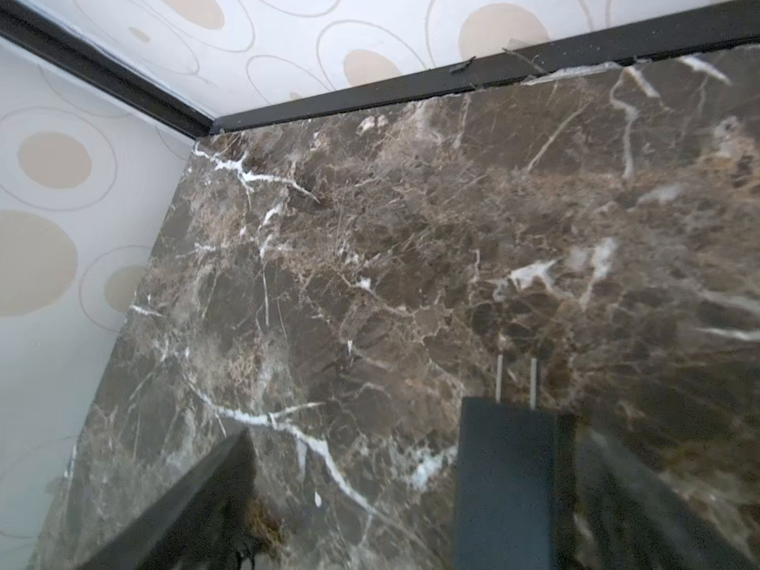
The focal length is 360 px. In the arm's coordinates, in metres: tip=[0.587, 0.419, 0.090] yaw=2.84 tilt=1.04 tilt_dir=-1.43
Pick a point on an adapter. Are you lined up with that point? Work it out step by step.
Adapter: at (505, 483)
Where the gripper would land, going straight down: (479, 444)
Offset right in the picture ≈ 0.007 m
Offset up in the picture ≈ -0.010 m
Picture right, in the arm's axes = (cos(yaw), sin(yaw)) = (cos(2.84), sin(2.84)) = (-0.955, 0.297)
Picture up, in the arm's axes = (-sin(yaw), cos(yaw)) = (-0.297, -0.955)
Move = offset right × picture right + offset up × picture up = 0.007 × (-0.955, 0.297) + (-0.010) × (-0.297, -0.955) = (-0.004, 0.012) m
Target = tip + move = (0.587, 0.419) + (-0.004, 0.012) = (0.583, 0.431) m
Length of the move = √((-0.004)² + 0.012²) = 0.013 m
Lined up (within 0.02 m)? 0.013 < 0.02, so yes
